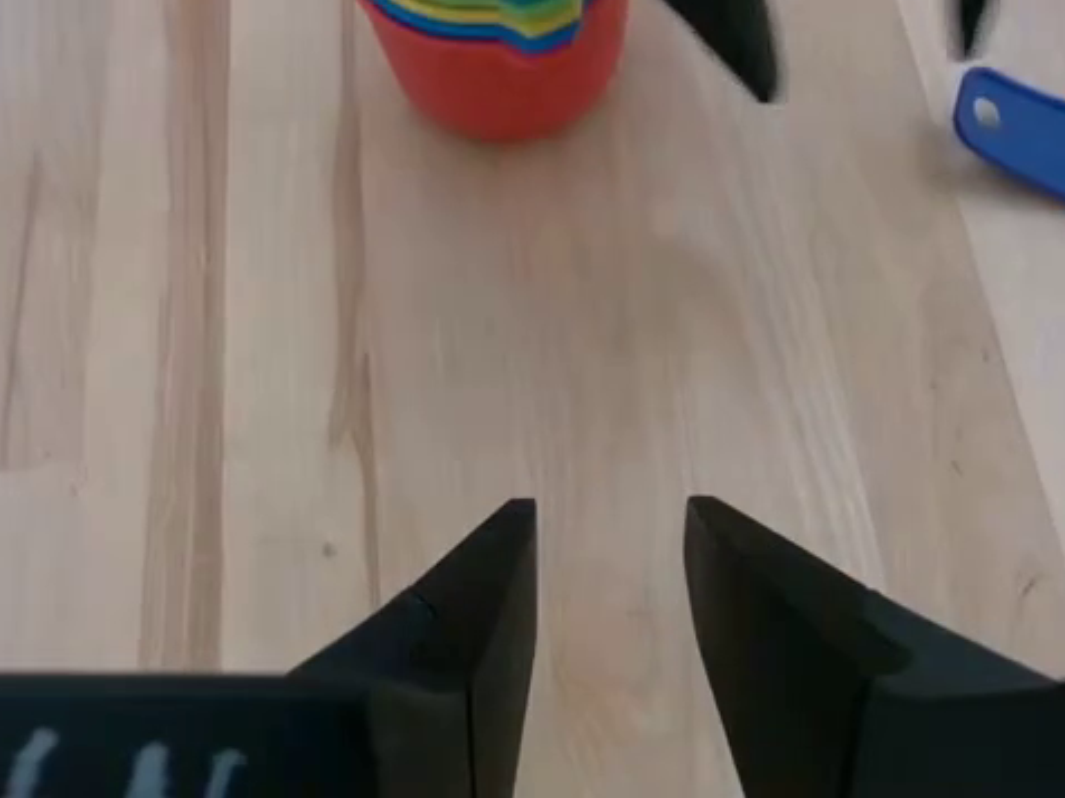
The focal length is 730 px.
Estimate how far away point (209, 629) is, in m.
0.206
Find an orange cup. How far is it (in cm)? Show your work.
Location: (502, 95)
Edge pixels: (392, 68), (614, 68)
Span in the image = 614 - 392 = 222 px
True span ≈ 6.8 cm
Distance from the camera = focal length · true span / span in the image = 730 · 6.8 / 222 = 22.4 cm
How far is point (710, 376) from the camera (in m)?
0.212
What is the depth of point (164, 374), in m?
0.229
